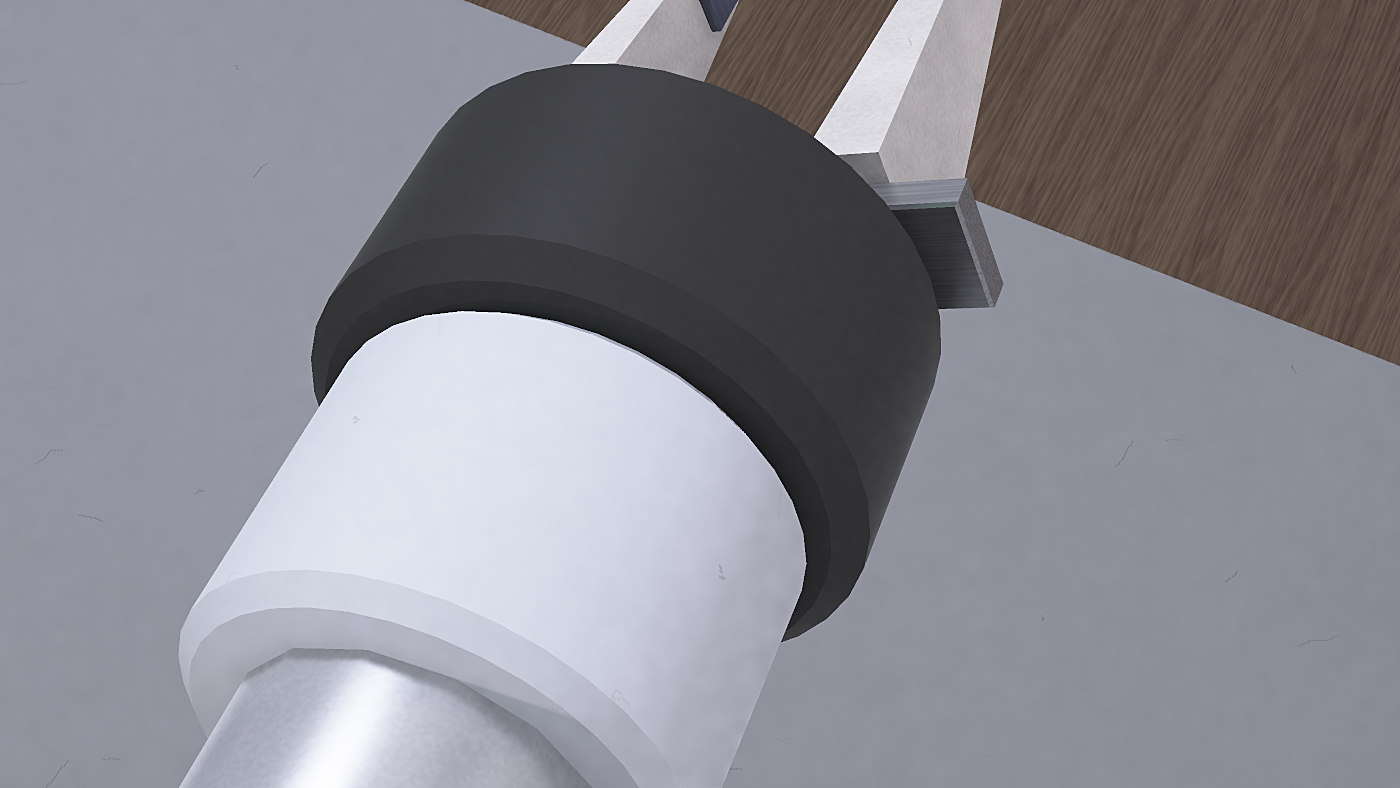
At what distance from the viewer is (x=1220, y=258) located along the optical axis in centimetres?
164.7

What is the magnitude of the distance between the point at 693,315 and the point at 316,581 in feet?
0.19

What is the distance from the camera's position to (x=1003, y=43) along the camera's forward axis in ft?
5.75

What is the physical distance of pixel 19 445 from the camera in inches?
26.63

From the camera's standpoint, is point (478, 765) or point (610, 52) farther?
point (610, 52)

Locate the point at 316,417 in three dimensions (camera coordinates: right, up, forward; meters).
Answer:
(-0.049, -0.003, 0.283)

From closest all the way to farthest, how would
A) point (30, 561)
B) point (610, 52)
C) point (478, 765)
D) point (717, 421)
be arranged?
1. point (478, 765)
2. point (717, 421)
3. point (610, 52)
4. point (30, 561)

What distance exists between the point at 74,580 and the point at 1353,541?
377mm

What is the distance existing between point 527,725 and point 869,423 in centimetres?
6.5

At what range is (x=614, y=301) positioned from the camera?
27.3cm

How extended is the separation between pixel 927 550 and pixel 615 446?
0.40 metres

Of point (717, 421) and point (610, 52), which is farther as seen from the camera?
point (610, 52)

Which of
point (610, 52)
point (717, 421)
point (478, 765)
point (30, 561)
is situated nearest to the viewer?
point (478, 765)

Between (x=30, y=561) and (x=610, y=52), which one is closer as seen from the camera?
(x=610, y=52)

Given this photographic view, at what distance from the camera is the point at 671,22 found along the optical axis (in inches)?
14.75

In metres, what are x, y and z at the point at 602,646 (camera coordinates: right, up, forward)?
(-0.011, -0.028, 0.250)

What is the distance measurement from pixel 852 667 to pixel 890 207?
34.7 cm

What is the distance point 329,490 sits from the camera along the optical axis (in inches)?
10.28

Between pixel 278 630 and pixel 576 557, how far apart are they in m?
0.04

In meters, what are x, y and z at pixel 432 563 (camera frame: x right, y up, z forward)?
(-0.030, -0.019, 0.249)

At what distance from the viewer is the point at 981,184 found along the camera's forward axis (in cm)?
168.3

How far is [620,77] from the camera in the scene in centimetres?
29.7

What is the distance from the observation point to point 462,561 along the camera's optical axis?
0.818ft
